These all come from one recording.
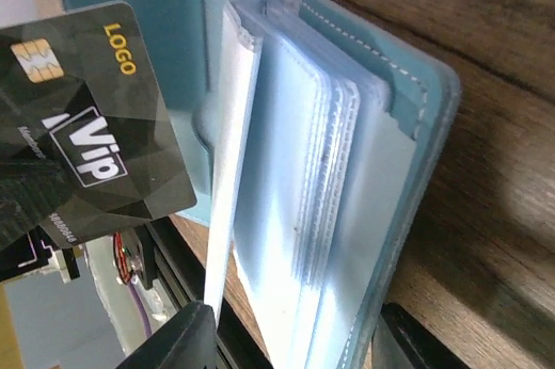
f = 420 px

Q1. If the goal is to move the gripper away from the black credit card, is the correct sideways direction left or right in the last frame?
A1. Right

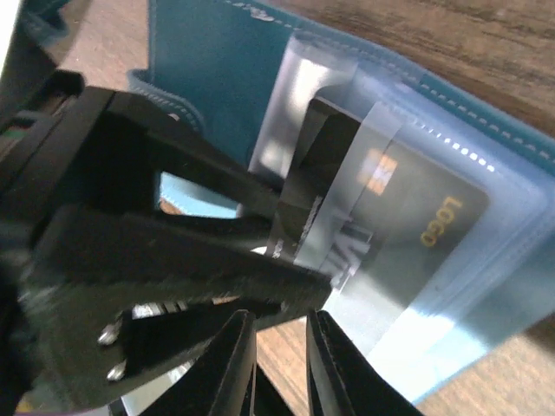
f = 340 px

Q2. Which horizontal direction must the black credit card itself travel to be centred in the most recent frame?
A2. Left

